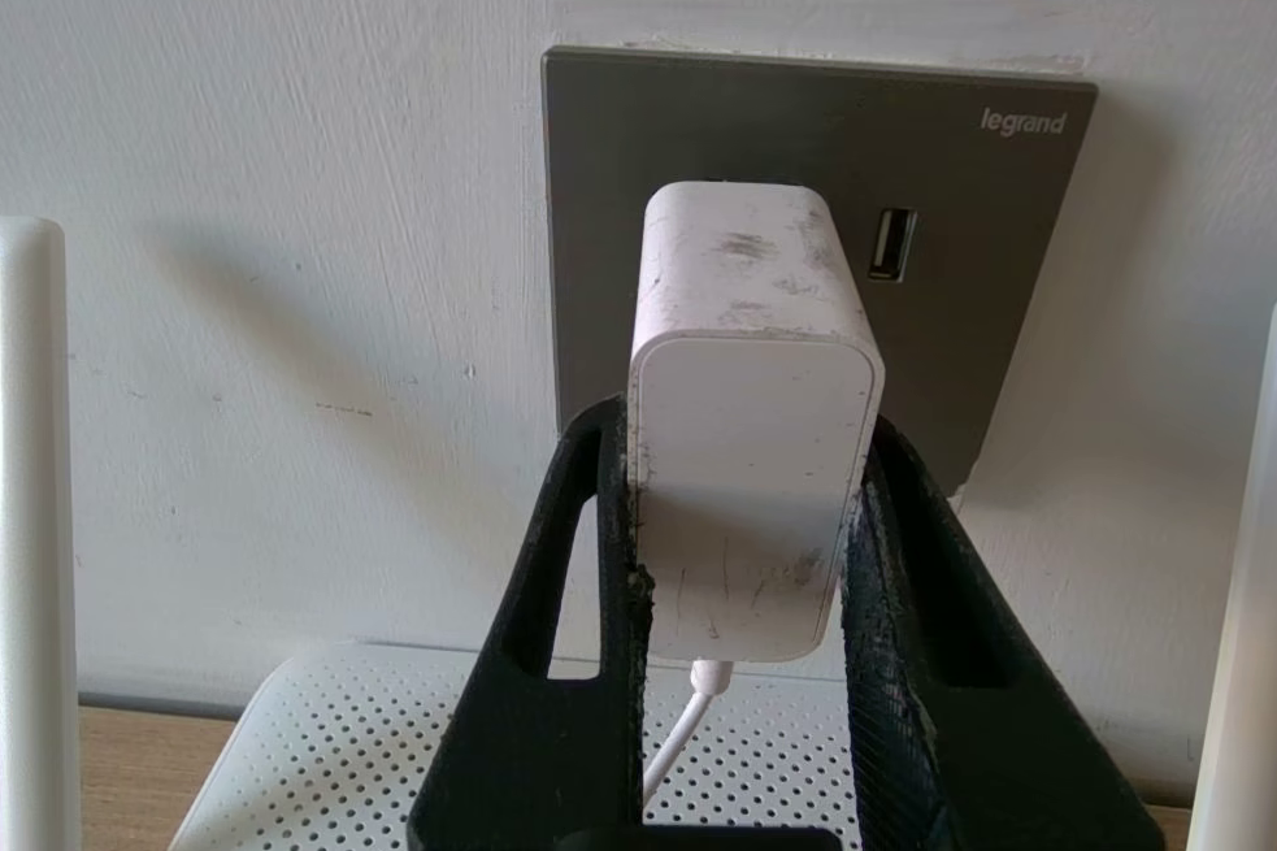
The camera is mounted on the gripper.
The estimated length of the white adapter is 7.1cm.
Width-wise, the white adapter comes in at 2.9cm.
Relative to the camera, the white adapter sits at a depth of 9.7cm.
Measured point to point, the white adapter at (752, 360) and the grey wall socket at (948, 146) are 6.3cm apart.
